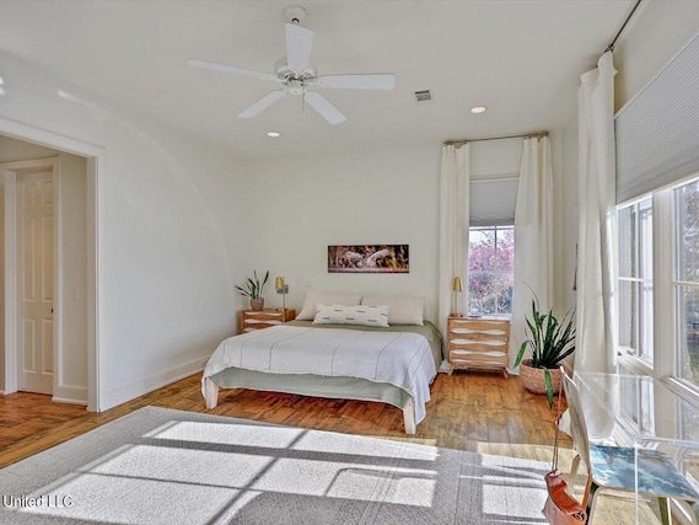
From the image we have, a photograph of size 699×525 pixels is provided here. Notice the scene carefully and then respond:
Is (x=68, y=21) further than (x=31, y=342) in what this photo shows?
No

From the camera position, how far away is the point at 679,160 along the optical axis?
5.80 feet

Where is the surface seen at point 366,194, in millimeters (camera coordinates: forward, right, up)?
(5179, 236, 901)

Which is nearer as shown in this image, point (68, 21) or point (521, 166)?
point (68, 21)

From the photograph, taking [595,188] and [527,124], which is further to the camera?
[527,124]

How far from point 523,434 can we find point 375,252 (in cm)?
283

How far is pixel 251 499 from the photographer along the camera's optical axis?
2.13 meters

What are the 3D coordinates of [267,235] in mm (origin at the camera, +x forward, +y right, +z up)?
(5692, -1191, 393)

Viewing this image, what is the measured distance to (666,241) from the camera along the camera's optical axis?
7.10ft

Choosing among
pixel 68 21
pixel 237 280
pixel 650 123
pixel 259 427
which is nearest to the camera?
pixel 650 123

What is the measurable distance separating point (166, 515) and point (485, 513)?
5.35 feet

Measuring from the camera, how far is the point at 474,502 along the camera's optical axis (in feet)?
6.78

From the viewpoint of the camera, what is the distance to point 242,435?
2.91 metres

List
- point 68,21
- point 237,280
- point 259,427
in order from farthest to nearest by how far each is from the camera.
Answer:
point 237,280, point 259,427, point 68,21

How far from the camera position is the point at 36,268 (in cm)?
411

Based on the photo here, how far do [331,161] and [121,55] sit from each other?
9.39 feet

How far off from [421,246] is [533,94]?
214 centimetres

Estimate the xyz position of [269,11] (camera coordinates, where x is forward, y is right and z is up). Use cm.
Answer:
(231, -47, 148)

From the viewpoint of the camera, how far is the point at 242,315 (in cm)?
532

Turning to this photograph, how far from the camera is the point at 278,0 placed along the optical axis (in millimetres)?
2206

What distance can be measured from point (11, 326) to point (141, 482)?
299 centimetres

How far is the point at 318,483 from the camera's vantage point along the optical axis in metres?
2.28

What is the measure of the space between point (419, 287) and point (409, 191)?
1.24m
